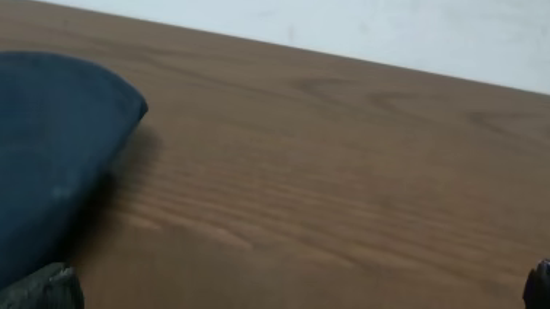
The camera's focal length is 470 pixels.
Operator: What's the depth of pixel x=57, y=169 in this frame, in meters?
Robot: 0.254 m
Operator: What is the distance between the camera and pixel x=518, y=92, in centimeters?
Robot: 57.9 cm
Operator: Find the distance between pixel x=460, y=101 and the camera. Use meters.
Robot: 0.541 m
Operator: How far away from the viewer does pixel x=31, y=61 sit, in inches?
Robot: 12.5 in
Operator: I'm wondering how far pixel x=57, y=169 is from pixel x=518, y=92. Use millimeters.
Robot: 541 mm
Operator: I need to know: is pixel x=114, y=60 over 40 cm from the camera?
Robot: yes
